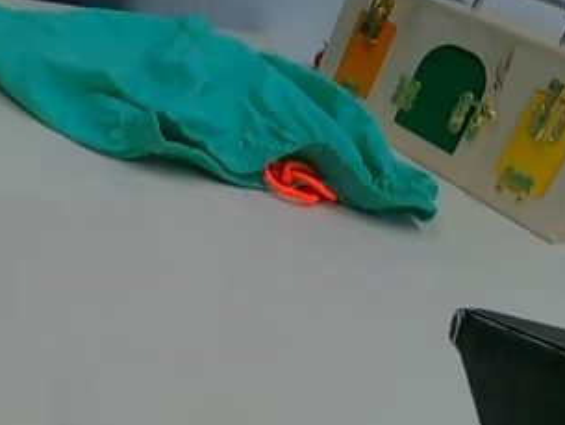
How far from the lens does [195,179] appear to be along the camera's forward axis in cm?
46.5

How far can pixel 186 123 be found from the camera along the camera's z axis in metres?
0.487

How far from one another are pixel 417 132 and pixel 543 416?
0.626 metres

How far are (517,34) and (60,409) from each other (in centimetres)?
53.0

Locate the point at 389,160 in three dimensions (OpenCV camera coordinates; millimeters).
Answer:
(76, -36, 557)

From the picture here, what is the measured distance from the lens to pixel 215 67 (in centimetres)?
60.2

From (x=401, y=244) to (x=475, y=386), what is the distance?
38.6cm

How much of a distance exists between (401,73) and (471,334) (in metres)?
0.629

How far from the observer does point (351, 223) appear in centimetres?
49.1

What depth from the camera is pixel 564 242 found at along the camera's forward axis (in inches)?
24.56

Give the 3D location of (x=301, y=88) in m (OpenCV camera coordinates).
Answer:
(0.014, -0.104, 0.643)

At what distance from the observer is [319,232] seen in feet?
1.489

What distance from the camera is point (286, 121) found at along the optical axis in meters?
0.561

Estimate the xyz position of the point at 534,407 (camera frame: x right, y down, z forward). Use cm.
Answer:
(2.8, 2.2, 8.5)

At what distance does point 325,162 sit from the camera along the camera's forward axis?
1.669 ft

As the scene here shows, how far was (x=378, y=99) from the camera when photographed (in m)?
0.728

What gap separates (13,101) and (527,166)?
1.332 ft
